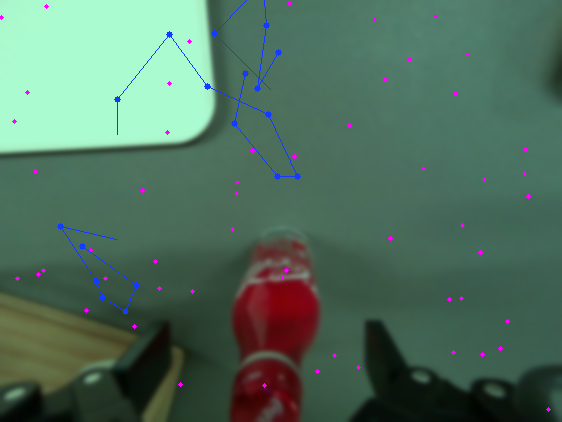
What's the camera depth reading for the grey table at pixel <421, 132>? About 282 millimetres
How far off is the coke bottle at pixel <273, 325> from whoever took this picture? About 167 millimetres
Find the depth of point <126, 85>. About 275 millimetres
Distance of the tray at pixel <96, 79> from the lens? About 274 millimetres
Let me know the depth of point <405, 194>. About 293 millimetres
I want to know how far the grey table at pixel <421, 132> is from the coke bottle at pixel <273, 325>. About 206 millimetres
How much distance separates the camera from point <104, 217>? About 300 millimetres
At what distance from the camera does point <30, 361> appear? About 253 millimetres
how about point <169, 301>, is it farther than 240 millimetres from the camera Yes
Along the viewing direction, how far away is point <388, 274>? About 308 millimetres
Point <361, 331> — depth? About 319 millimetres
